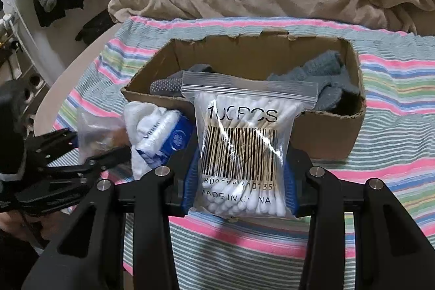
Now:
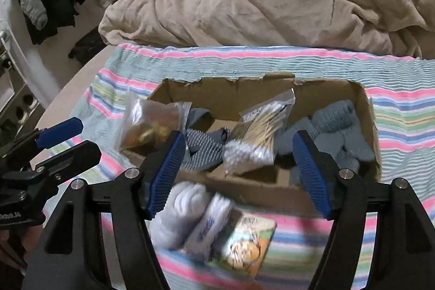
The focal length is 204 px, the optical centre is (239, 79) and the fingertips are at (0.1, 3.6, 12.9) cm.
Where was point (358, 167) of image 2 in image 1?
[341, 93]
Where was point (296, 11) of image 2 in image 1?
out of view
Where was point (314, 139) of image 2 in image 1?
[304, 80]
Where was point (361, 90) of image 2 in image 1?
[349, 45]
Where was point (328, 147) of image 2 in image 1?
[315, 84]
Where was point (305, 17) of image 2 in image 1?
out of view
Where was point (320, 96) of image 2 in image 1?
[311, 51]
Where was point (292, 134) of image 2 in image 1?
[285, 79]
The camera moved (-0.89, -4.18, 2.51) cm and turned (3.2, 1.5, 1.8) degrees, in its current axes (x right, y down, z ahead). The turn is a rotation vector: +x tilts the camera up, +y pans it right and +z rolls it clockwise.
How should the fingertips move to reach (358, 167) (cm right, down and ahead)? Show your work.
Match in image 1: (341, 93)
Lens distortion: too large to triangulate
Depth ≈ 11.5 cm
Right of the camera ≈ 8.4 cm
Down from the camera ≈ 6.2 cm
Offset = (right, down, depth) - fingertips = (8.4, 6.2, 11.5) - (0.1, 3.6, 12.9) = (8.3, 2.6, -1.4) cm
Between the fingers? no
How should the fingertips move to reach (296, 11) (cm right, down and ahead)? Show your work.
Match in image 1: out of view, so can't triangulate
Depth ≈ 32.0 cm
Right of the camera ≈ 9.7 cm
Down from the camera ≈ -11.6 cm
Offset = (right, down, depth) - fingertips = (9.7, -11.6, 32.0) - (0.1, 3.6, 12.9) = (9.6, -15.2, 19.1) cm
Between the fingers? no
